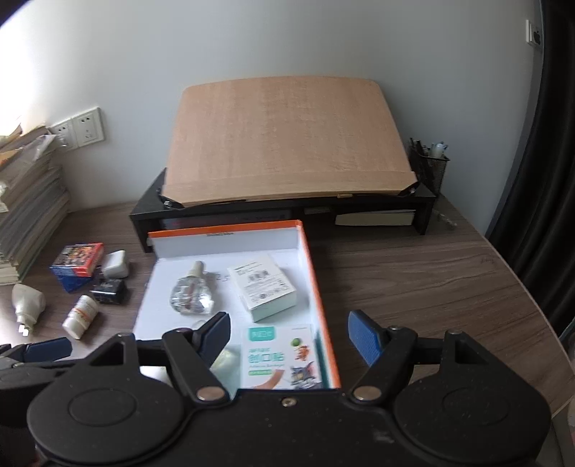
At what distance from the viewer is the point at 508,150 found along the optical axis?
540 millimetres

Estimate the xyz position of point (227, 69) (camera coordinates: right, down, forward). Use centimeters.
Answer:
(-11.9, -34.9, 41.6)

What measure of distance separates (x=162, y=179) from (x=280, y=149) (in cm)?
23.4

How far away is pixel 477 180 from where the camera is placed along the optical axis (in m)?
0.60

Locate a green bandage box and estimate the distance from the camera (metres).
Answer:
[280, 356], 0.231 metres

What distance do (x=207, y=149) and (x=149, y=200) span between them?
4.91 inches

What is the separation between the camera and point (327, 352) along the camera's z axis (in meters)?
0.22

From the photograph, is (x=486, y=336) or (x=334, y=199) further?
(x=334, y=199)

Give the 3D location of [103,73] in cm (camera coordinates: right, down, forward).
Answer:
(-39.5, -37.8, 36.9)

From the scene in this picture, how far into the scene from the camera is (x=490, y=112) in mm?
475

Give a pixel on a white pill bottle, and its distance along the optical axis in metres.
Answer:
[81,316], 0.264 metres

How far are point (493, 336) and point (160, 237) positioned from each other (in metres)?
0.48

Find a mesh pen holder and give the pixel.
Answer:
(429, 169)

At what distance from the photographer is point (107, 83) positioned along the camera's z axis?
38.6 cm

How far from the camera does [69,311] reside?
298 millimetres

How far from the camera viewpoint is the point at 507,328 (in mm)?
263

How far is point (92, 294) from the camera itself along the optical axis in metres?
0.33

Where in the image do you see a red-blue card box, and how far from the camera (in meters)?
[77,260], 0.311 meters

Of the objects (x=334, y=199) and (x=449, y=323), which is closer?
(x=449, y=323)

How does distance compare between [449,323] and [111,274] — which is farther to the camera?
[111,274]

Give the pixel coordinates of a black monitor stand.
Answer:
(288, 212)

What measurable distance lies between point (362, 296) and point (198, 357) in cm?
28.2

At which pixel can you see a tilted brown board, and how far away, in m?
(284, 144), 0.389 m
